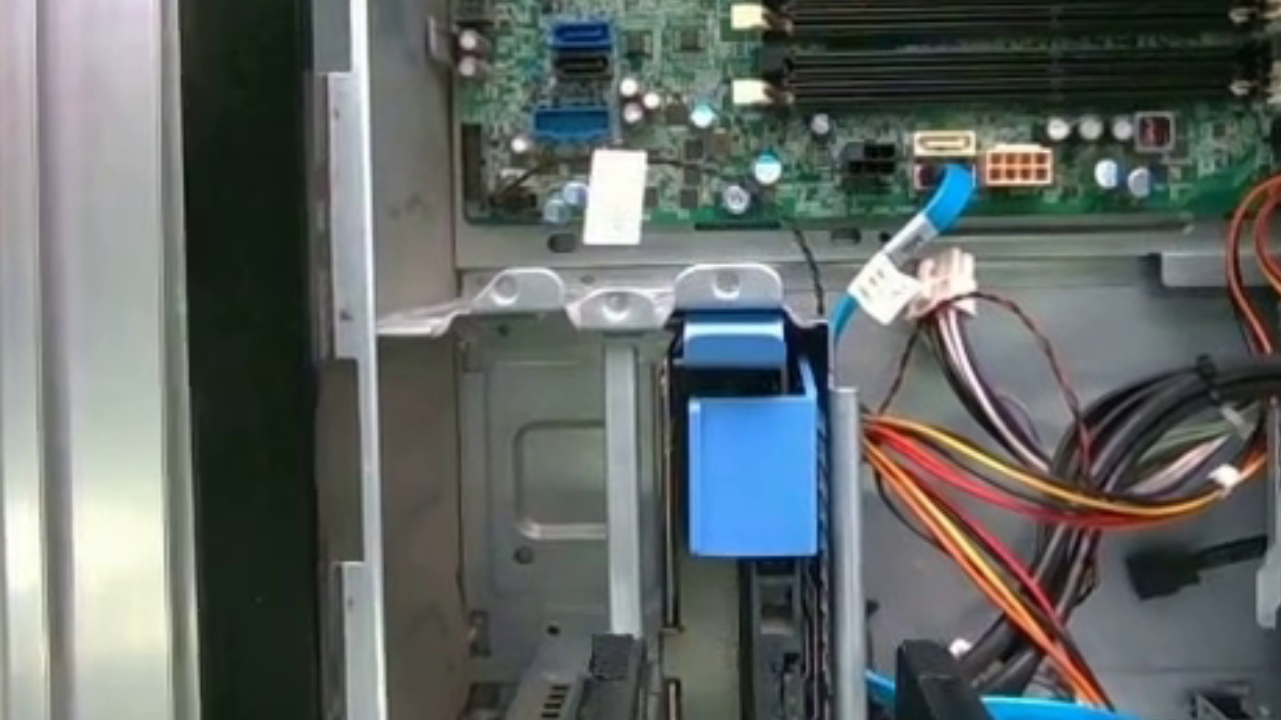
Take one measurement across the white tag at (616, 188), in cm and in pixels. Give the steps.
Real size ≈ 2.4 cm
Edges: (611, 245), (620, 150)
Size in pixels = sqrt((620 - 611)^2 + (245 - 150)^2) = 95 px
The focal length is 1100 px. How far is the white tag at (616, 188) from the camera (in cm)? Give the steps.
Distance from the camera = focal length * real size / size in pixels = 1100 * 2.4 / 95 = 27.8 cm
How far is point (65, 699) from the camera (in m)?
0.347
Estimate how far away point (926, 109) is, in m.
0.318
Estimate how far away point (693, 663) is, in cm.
18.6
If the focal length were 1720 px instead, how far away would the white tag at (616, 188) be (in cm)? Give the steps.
Distance from the camera = focal length * real size / size in pixels = 1720 * 2.4 / 95 = 43.5 cm
